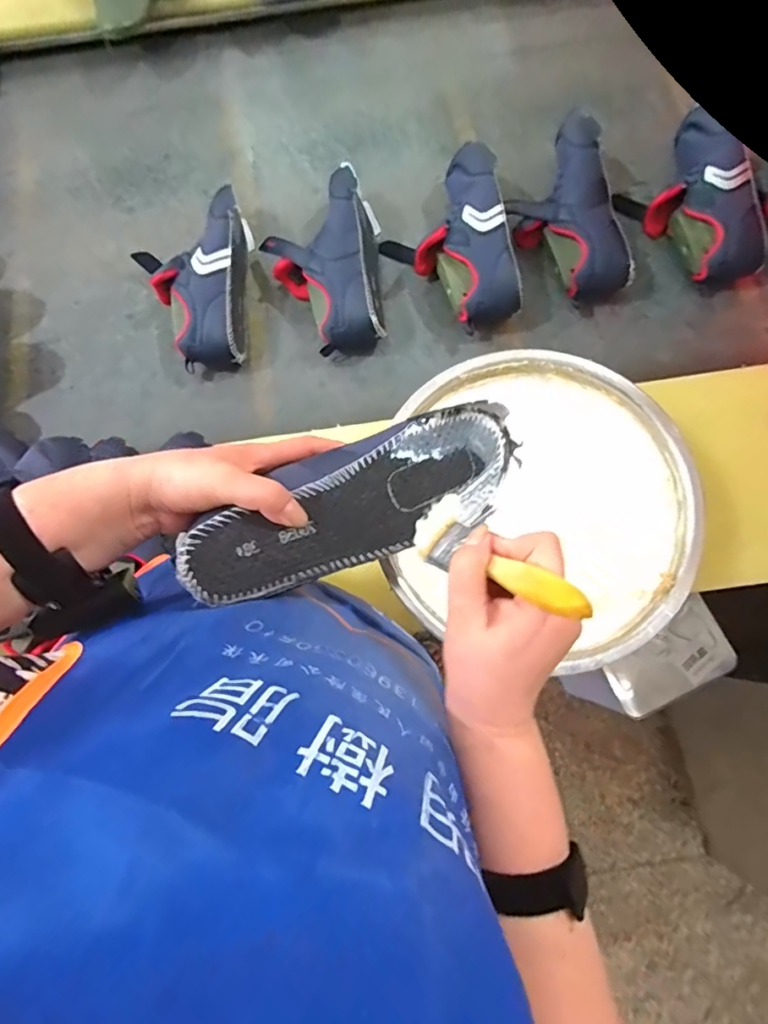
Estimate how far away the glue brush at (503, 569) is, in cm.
31.1
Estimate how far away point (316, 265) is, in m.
0.674
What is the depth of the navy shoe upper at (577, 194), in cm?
72.8
